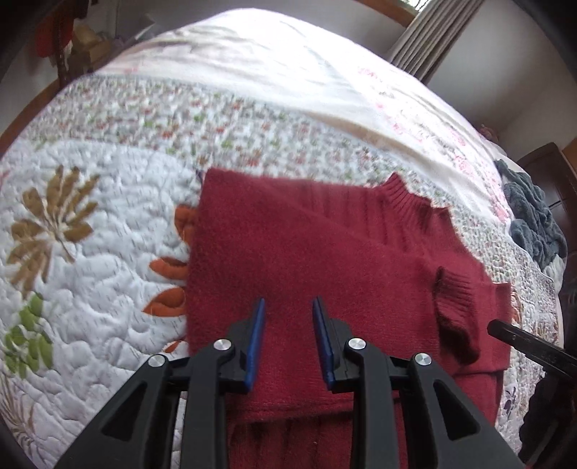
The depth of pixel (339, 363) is 0.070 m.
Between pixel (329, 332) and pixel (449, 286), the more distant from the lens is pixel (449, 286).
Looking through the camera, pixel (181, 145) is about 0.182 m away.
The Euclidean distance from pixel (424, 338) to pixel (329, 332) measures 0.141 m.
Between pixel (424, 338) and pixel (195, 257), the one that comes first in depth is pixel (195, 257).
